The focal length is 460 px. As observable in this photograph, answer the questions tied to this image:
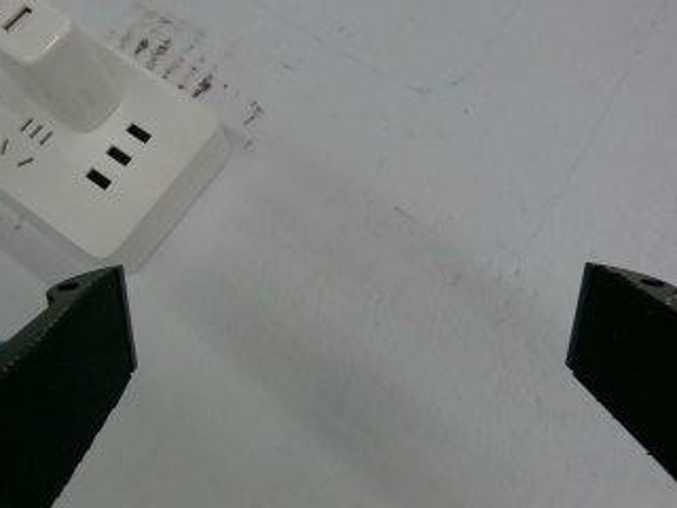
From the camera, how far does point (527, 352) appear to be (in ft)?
0.716

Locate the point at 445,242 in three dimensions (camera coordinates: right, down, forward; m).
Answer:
(0.052, -0.006, 0.230)

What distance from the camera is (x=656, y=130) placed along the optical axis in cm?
25.7

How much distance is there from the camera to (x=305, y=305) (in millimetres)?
216

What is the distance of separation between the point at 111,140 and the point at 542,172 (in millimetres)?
213

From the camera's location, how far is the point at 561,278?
0.229 m

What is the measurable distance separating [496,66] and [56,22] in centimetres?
21.7

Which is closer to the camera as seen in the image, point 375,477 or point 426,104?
point 375,477

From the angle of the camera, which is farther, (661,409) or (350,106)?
(350,106)

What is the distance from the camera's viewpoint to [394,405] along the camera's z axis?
8.15 inches

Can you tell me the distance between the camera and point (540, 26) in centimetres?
27.1

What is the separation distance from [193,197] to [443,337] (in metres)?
0.137

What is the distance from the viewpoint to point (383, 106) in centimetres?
24.9

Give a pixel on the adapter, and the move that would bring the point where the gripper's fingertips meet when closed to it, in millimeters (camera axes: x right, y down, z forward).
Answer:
[37, 58], offset (-110, -79, 47)

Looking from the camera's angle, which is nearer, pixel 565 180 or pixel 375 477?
pixel 375 477

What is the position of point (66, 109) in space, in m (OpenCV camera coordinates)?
(-0.119, -0.063, 0.191)

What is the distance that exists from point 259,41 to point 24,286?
0.179 m

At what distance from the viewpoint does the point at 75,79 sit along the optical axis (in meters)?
0.181
